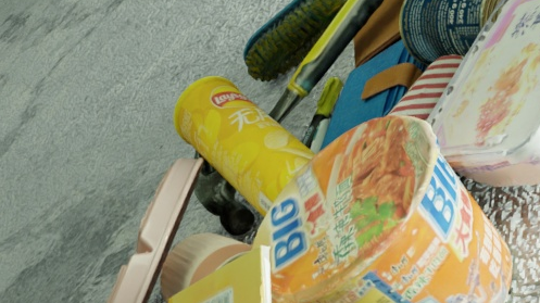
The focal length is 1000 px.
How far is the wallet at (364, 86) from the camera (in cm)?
88.2
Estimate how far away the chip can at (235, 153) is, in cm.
85.9
